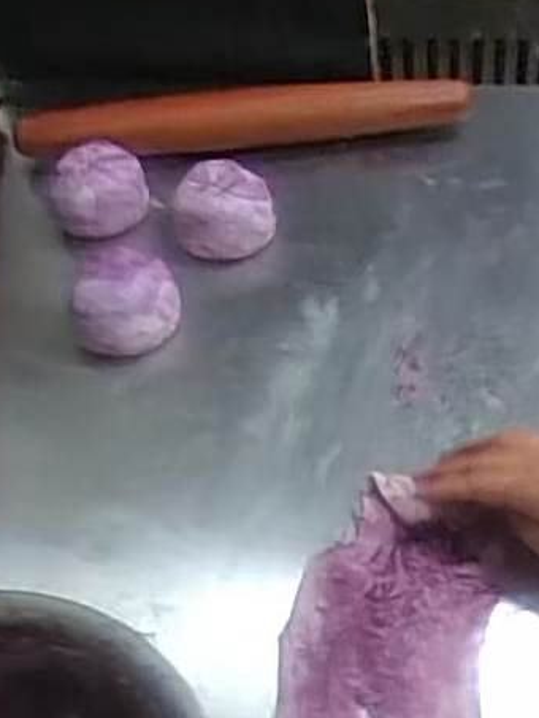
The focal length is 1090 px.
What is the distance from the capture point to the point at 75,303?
0.743 m

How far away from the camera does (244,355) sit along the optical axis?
0.731 metres

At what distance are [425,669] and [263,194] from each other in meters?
0.374

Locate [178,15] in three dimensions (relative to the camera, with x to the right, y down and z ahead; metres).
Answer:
(-0.077, -0.295, 0.969)

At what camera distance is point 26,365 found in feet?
2.469

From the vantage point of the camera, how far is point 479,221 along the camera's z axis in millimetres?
781

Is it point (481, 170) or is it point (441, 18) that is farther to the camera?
point (441, 18)

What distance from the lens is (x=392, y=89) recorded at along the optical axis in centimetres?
84.1

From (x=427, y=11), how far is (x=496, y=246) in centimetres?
26.7

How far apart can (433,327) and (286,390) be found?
0.355ft

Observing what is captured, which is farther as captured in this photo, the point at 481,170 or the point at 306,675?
the point at 481,170

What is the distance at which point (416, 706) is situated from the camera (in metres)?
0.558

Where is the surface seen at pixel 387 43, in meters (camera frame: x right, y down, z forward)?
(0.104, -0.275, 0.976)

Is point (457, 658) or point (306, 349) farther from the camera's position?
point (306, 349)

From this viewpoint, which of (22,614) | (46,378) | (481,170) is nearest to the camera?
(22,614)

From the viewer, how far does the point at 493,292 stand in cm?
74.1

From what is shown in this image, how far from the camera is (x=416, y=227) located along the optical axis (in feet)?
2.558

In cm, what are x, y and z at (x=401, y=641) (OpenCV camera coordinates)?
(7.2, 15.4, 58.3)

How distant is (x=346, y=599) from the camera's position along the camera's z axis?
0.602 meters

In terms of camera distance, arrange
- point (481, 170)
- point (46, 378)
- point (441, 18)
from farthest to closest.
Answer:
point (441, 18) → point (481, 170) → point (46, 378)

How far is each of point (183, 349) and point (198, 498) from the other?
11.4 cm

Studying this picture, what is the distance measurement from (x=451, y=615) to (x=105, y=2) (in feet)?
2.075

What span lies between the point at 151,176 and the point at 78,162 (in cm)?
5.5
